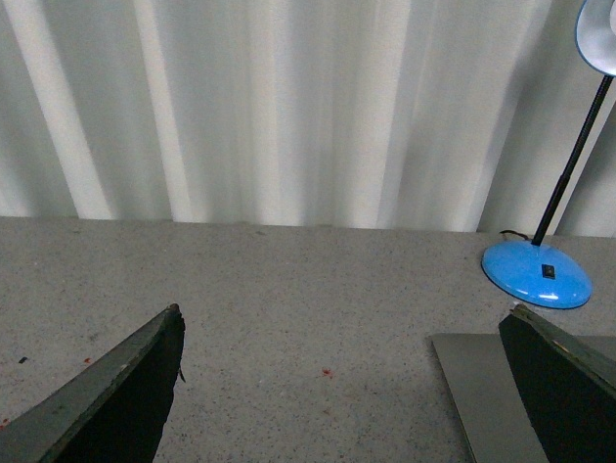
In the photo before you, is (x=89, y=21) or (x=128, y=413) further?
(x=89, y=21)

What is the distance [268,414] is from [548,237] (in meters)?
0.559

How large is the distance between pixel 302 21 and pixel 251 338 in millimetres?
387

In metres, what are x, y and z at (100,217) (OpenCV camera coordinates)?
(-0.336, -0.022, 0.628)

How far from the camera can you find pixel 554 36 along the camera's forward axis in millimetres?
503

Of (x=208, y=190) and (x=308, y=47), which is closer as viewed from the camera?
(x=308, y=47)

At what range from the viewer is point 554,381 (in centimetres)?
8.1

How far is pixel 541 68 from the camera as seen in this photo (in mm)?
525

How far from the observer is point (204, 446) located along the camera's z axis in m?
0.317

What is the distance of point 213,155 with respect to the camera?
0.591m

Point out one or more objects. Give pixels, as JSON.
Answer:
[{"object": "laptop", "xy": [484, 397]}]

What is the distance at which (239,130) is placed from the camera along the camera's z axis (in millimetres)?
573

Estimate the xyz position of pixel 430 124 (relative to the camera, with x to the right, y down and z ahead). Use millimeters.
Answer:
(179, -155, 570)

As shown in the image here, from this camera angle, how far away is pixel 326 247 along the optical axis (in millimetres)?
590

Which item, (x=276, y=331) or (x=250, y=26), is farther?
(x=250, y=26)

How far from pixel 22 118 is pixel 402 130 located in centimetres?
55.3

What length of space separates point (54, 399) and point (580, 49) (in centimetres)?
51.2

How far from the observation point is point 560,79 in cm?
52.6
